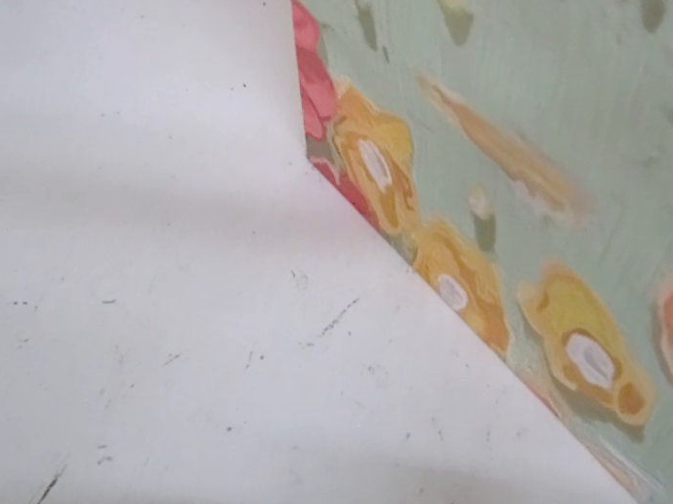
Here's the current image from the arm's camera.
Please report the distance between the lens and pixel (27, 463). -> The camera is 16.0 cm from pixel (27, 463).
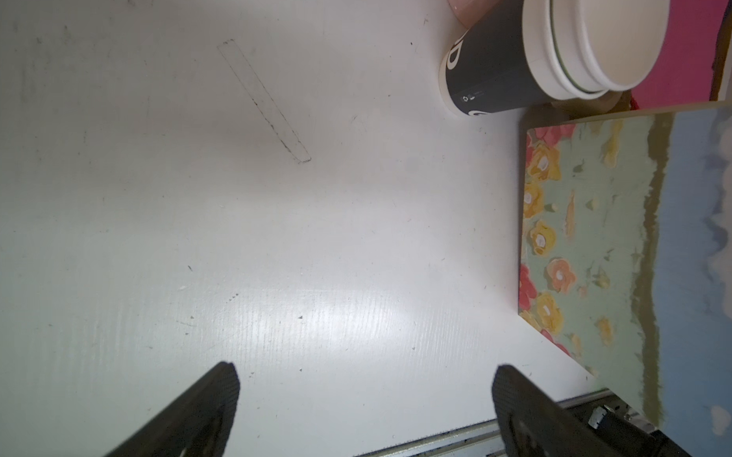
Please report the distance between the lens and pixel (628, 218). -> The camera is 19.5 cm from pixel (628, 218).
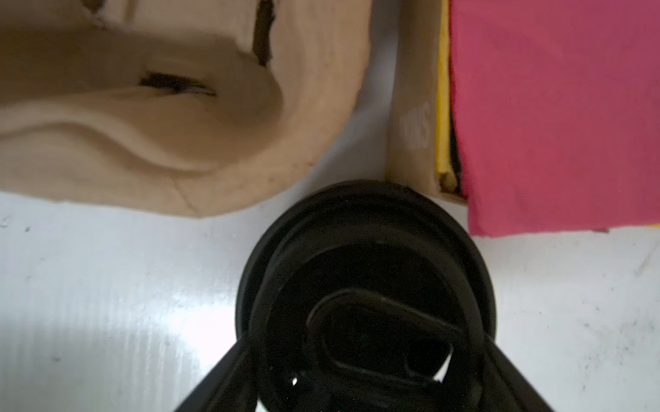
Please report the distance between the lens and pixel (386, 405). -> The camera is 8.7 cm from pixel (386, 405).
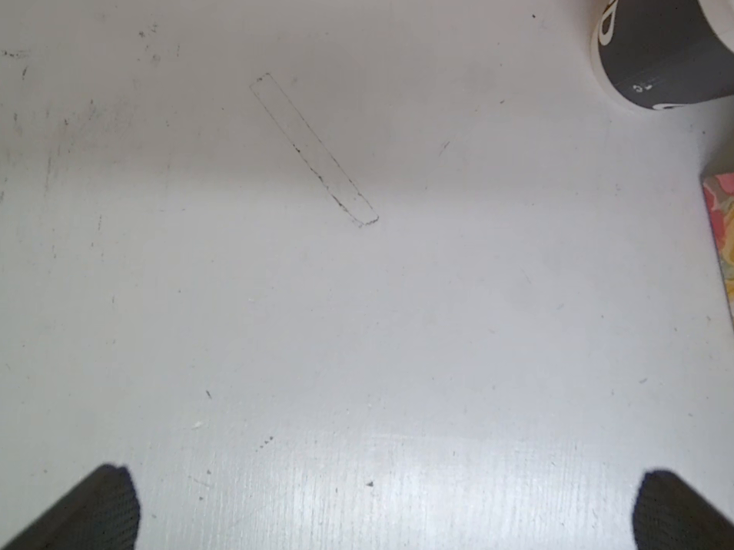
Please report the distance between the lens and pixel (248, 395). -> The camera is 26.2 cm from pixel (248, 395).
